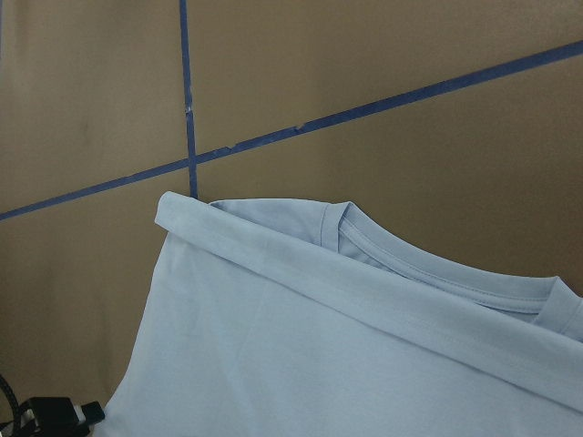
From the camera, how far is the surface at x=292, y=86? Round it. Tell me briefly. Maybe 41 cm.
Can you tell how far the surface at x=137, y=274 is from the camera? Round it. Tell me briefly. The camera is 47 cm from the surface at x=137, y=274.
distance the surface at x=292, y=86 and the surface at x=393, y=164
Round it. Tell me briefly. That's roughly 13 cm.
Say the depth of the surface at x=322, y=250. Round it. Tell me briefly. Approximately 34 cm.
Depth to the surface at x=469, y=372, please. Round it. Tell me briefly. About 29 cm from the camera.
